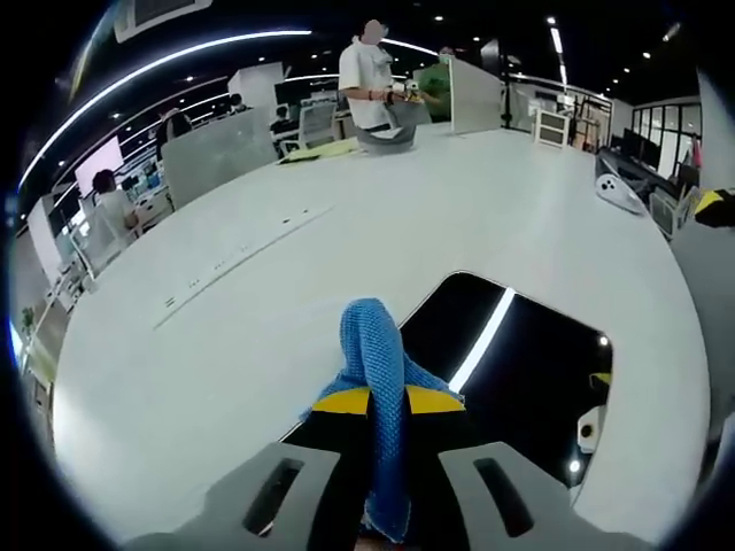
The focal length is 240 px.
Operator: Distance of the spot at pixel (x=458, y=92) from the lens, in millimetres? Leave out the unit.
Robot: 747
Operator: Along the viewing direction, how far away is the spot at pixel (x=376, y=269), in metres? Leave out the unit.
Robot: 0.223
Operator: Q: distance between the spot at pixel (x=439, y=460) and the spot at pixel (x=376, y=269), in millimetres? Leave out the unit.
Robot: 182
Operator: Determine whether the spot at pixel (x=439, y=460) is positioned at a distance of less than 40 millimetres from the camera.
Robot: No.
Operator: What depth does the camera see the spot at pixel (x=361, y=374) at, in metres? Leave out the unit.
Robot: 0.115
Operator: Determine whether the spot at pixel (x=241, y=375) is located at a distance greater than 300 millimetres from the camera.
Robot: No.
